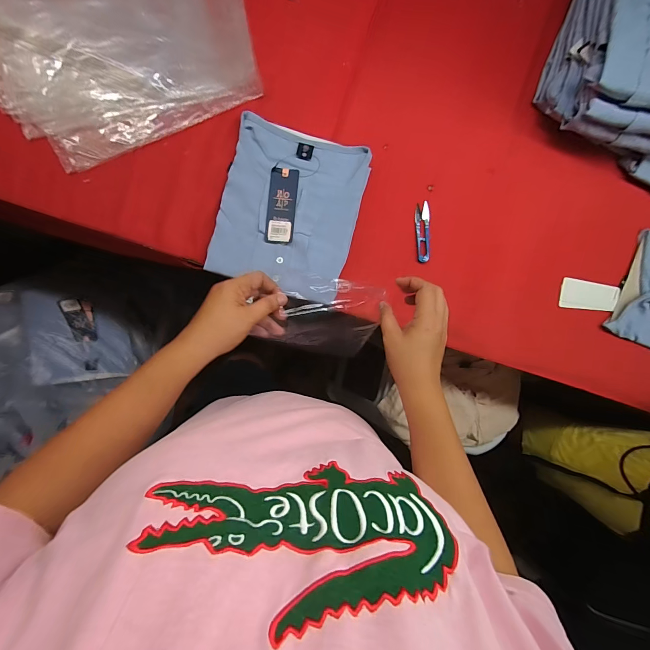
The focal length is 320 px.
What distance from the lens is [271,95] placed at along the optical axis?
0.535 metres

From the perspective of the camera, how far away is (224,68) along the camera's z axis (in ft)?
1.689

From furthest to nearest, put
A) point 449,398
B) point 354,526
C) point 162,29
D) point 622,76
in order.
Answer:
point 449,398 > point 162,29 > point 622,76 > point 354,526

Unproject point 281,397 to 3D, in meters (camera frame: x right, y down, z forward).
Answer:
(-0.058, 0.094, 0.423)

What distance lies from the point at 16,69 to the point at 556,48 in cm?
86.7

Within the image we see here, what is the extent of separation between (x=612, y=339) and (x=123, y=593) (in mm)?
813

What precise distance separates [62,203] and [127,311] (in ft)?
1.410

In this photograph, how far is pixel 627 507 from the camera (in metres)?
0.685

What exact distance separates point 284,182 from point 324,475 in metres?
0.442

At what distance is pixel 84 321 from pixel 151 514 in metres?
0.785

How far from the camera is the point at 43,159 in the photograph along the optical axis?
0.498 metres

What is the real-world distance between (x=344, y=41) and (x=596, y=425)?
1.037 m

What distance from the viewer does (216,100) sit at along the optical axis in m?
0.523

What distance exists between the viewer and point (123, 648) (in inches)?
5.64

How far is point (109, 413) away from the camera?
318 mm

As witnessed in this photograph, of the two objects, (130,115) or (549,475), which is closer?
(130,115)

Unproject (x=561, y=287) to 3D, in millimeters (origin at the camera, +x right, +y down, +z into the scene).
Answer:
(446, -71, 607)

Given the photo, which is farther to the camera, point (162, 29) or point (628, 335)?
point (628, 335)

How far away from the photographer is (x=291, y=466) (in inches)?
10.17

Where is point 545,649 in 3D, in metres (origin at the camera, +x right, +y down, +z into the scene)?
(0.136, 0.200, 0.198)

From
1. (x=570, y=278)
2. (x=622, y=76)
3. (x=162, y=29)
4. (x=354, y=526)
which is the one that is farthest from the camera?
(x=570, y=278)

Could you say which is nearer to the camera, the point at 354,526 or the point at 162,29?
the point at 354,526

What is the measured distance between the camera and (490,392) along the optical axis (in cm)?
81.6
